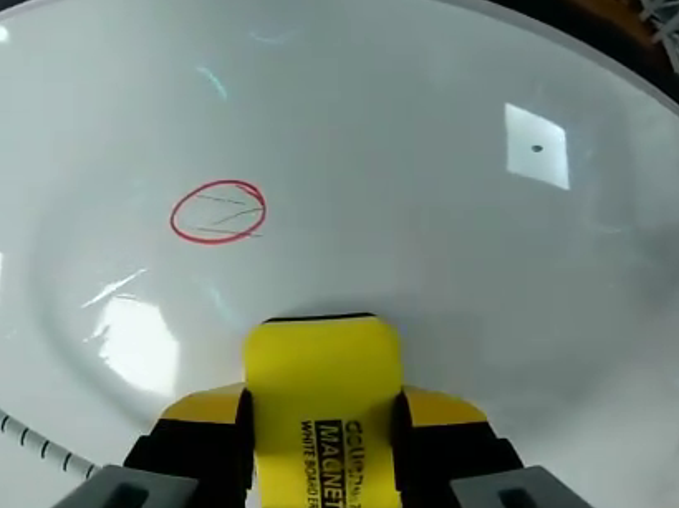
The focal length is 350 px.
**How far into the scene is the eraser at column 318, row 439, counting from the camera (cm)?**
roughly 9.4 centimetres

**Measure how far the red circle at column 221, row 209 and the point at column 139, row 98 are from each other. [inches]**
roughly 3.0 inches

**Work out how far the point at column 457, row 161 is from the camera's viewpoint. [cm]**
roughly 14.0 centimetres

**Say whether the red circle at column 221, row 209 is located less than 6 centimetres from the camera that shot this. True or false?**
false

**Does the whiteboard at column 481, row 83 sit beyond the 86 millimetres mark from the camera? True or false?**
true

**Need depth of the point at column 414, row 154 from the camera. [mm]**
roughly 140 millimetres

